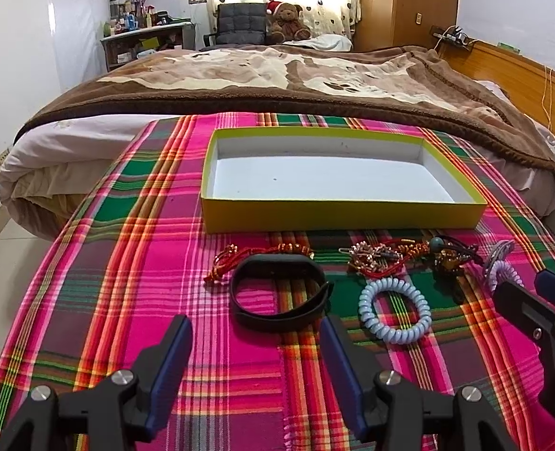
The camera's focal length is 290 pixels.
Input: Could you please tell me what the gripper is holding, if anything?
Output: Nothing
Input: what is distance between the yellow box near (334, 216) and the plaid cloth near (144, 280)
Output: 15 cm
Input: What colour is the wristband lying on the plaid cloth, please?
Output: Black
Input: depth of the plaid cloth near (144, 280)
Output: 19 cm
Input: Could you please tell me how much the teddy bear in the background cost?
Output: I can't tell from the photo
